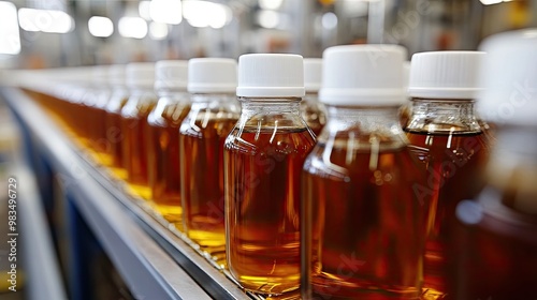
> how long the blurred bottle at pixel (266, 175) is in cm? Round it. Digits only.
12
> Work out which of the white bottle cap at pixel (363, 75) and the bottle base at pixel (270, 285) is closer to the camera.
white bottle cap
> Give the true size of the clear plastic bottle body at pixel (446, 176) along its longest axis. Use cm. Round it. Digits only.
9
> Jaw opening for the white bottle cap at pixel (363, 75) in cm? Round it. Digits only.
3
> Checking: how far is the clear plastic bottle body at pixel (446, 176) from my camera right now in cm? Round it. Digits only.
32
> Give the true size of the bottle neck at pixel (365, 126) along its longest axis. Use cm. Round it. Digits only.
3
